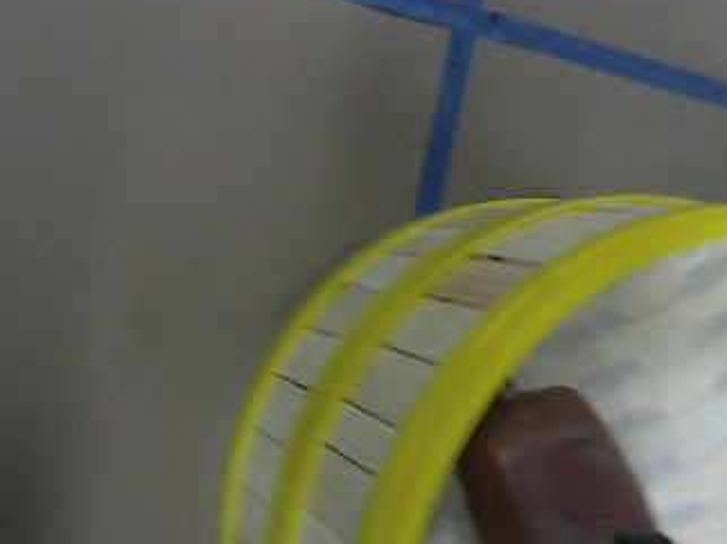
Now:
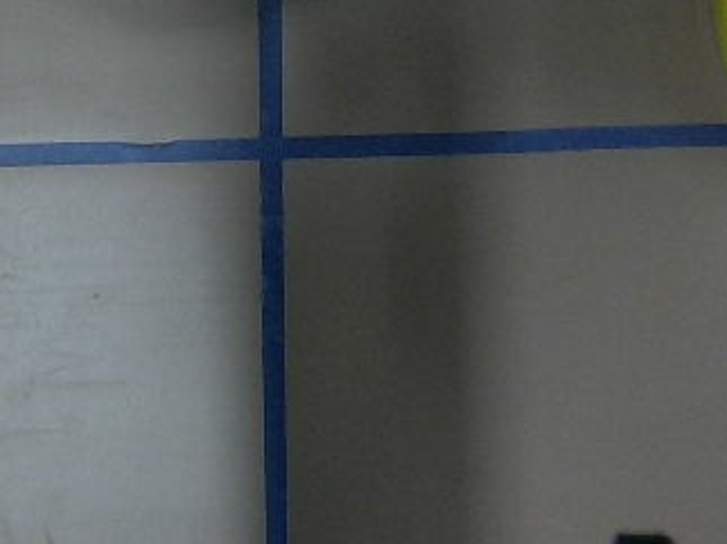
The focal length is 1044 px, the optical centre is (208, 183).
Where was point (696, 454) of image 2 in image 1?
out of view
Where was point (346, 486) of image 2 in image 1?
out of view
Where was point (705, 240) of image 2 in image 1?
out of view
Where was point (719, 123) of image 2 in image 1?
out of view
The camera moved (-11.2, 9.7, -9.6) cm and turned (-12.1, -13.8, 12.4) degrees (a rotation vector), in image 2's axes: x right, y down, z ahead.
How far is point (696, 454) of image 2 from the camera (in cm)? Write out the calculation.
Same point in image 1: out of view, so can't triangulate
Depth ≈ 47.3 cm
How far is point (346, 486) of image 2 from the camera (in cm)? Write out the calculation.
Same point in image 1: out of view, so can't triangulate
Depth ≈ 47.4 cm
